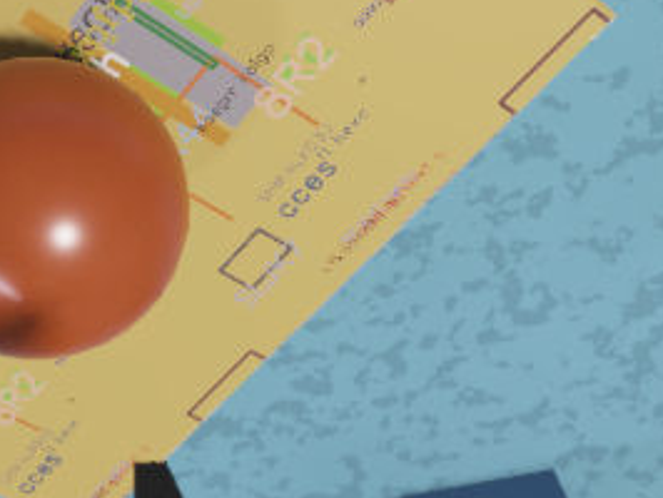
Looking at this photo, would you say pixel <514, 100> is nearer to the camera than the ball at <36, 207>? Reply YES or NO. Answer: NO.
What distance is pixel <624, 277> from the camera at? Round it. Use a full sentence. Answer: Pixel <624, 277> appears at a camera distance of 0.29 m.
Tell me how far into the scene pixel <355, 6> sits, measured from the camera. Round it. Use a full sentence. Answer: The range from the camera to pixel <355, 6> is 0.21 m.
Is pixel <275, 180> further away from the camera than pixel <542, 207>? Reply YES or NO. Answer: NO.
